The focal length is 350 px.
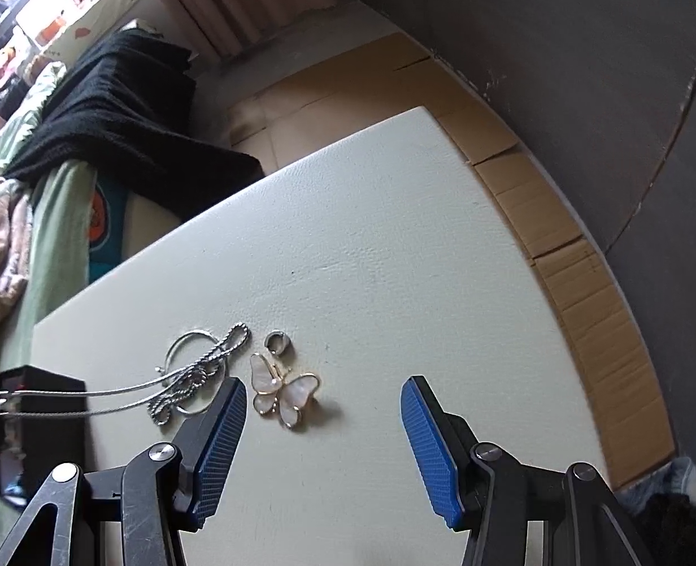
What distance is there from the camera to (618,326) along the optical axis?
476 mm

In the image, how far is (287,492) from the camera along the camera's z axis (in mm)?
142

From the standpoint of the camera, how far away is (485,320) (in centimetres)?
14.4

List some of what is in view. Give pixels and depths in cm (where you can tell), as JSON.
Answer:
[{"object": "box", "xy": [44, 383], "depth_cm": 17.0}, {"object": "butterfly", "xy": [285, 391], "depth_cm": 15.8}, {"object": "tabletop", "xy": [401, 247], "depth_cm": 17.1}, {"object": "chain", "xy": [198, 368]}]

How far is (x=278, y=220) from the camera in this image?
203 millimetres

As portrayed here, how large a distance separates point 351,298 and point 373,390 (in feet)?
0.150

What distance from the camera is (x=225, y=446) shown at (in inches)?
3.44

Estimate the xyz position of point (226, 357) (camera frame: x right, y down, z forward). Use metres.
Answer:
(-0.066, 0.041, 0.179)

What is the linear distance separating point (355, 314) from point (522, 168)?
658mm

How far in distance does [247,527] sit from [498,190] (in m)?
0.692

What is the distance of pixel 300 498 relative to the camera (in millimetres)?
139

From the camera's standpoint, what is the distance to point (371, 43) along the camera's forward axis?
3.207 ft

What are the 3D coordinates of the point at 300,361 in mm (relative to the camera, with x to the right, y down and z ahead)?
(-23, 38, 166)

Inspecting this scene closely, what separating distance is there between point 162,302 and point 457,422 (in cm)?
19.8

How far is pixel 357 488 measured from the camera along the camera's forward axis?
134 millimetres

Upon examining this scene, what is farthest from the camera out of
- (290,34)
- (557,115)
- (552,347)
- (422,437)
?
(290,34)

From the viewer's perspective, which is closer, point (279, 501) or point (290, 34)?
point (279, 501)

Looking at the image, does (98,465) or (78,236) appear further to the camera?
(78,236)
